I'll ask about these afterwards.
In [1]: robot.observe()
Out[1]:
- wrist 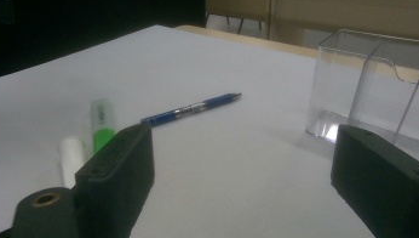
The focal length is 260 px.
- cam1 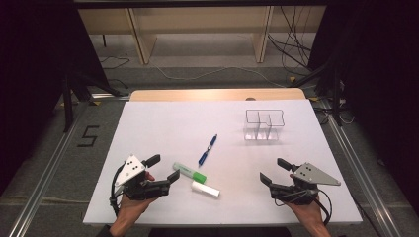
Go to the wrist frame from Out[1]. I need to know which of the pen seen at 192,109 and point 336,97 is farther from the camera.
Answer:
pen seen at 192,109
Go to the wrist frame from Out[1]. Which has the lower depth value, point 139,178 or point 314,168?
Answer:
point 139,178
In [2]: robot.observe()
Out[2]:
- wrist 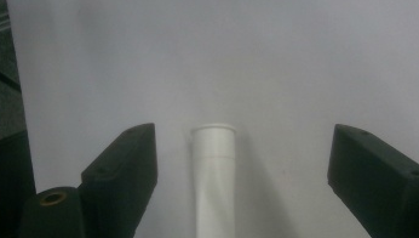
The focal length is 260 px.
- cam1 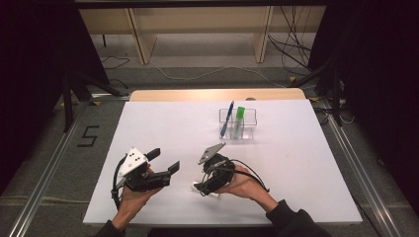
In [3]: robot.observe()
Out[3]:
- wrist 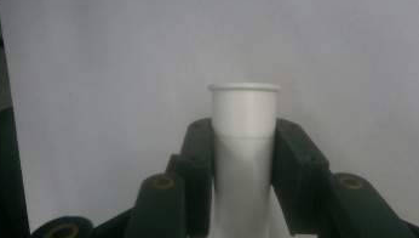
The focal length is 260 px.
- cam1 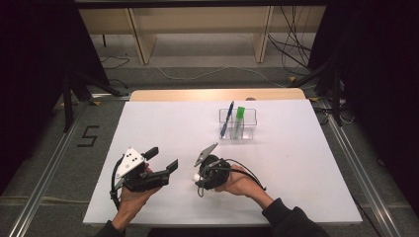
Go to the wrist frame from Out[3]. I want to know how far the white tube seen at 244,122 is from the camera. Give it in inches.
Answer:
3.0
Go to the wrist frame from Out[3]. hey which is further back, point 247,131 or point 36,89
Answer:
point 36,89
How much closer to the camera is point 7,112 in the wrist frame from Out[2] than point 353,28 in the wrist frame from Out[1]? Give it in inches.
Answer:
22.7
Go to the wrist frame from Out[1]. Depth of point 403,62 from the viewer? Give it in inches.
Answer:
10.5
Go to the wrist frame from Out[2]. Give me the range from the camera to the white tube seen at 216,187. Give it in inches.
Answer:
5.3
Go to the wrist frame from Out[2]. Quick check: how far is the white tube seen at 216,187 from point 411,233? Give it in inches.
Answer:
3.3
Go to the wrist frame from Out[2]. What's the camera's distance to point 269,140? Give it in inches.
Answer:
6.5
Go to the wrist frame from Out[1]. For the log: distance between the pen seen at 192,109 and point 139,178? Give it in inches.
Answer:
10.2
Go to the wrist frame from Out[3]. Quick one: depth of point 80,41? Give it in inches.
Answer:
6.7
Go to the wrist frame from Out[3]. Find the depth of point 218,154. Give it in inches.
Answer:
3.2
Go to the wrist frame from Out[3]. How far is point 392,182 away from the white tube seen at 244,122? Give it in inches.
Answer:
4.0
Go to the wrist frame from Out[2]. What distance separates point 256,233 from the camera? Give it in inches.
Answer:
5.7
